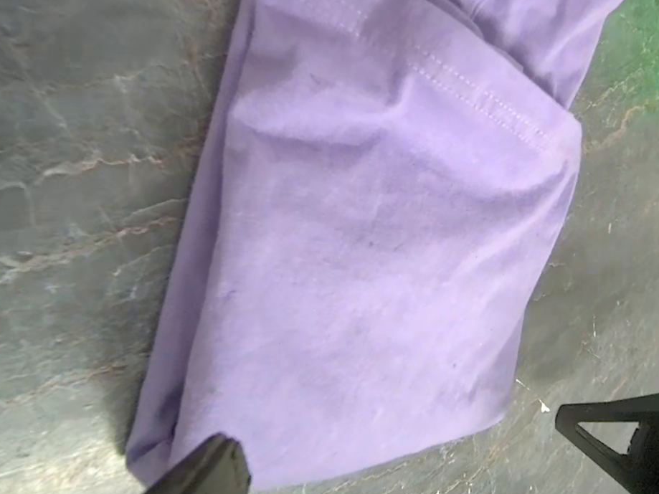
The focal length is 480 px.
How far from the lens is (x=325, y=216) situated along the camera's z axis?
169 millimetres

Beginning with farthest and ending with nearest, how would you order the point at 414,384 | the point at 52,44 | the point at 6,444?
the point at 414,384 → the point at 6,444 → the point at 52,44

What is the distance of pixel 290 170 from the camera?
0.165m

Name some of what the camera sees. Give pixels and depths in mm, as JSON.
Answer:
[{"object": "lavender t-shirt", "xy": [401, 163], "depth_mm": 187}]

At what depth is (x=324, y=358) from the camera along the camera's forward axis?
176 mm

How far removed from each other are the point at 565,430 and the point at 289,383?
0.765 ft

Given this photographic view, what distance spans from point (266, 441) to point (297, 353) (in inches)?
0.98

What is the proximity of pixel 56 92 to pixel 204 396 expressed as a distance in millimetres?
88

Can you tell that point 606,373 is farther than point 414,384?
Yes

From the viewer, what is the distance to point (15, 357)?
0.164 meters

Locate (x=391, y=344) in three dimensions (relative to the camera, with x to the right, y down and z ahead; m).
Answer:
(0.026, 0.036, 0.195)

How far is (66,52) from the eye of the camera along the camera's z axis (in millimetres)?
151

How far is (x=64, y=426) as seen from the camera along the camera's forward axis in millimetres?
176

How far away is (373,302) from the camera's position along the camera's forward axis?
18.3 cm

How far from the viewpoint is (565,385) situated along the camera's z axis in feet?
1.227

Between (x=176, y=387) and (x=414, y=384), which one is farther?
(x=414, y=384)

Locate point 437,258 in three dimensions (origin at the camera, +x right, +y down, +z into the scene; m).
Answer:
(0.044, 0.005, 0.194)

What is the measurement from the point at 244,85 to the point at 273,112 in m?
0.011
